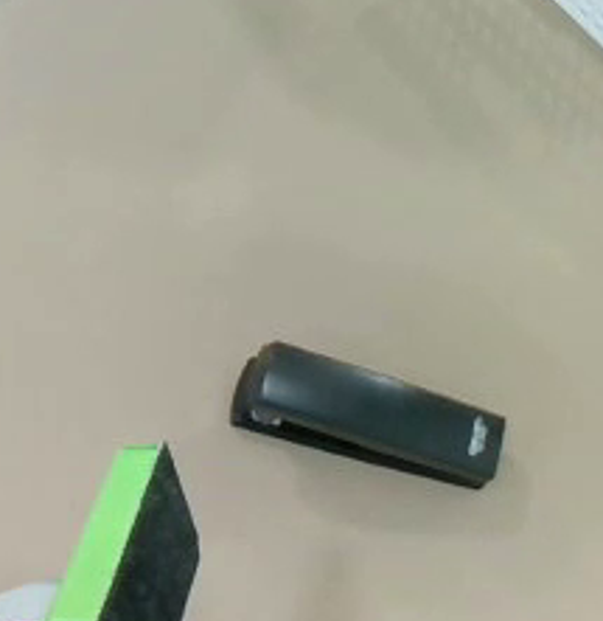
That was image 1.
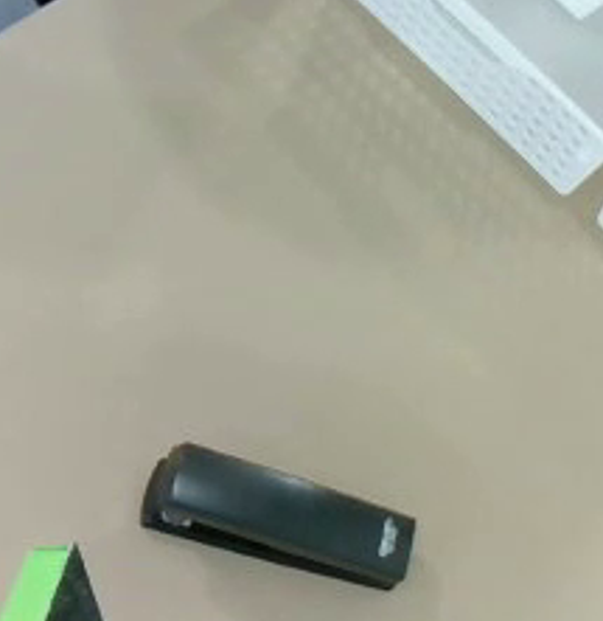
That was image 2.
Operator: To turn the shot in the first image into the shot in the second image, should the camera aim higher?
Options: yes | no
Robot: yes
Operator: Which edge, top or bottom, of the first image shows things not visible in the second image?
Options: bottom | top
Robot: bottom
